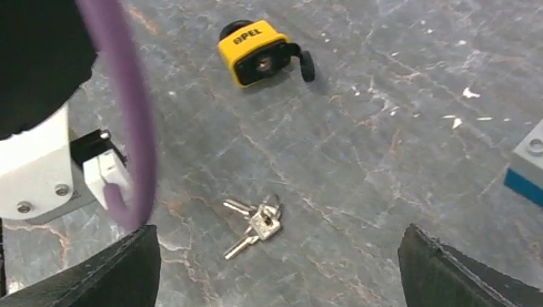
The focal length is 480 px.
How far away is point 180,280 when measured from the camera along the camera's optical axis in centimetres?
30.6

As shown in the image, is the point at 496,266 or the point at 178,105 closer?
the point at 496,266

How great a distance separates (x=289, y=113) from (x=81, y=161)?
6.78 inches

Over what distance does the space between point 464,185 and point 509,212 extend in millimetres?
29

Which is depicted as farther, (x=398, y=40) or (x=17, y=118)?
(x=398, y=40)

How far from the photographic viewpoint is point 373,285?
271 millimetres

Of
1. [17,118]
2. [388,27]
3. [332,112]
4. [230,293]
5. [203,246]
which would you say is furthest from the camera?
[388,27]

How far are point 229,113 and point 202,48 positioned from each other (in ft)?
0.261

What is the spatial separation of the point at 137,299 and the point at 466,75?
0.925 feet

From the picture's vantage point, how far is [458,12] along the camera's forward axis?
361 millimetres

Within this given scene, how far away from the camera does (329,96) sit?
1.153ft

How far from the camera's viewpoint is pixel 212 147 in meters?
0.356

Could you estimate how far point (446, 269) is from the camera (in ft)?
0.341

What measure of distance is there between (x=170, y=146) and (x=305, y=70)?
0.117m

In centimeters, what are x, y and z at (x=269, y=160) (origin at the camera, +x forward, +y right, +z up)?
(33.6, -0.1, -0.5)

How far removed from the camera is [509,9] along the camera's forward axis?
35.0cm

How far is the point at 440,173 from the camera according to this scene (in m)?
0.296

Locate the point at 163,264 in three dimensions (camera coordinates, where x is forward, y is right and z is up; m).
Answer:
(0.315, -0.071, -0.074)

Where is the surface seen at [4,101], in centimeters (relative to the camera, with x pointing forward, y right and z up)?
(12.6, -6.9, 1.3)

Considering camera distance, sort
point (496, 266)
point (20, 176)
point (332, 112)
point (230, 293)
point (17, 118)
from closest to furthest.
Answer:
point (17, 118)
point (20, 176)
point (496, 266)
point (230, 293)
point (332, 112)

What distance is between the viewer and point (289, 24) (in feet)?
1.321

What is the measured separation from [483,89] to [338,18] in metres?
0.131

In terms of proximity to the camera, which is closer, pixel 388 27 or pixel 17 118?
pixel 17 118
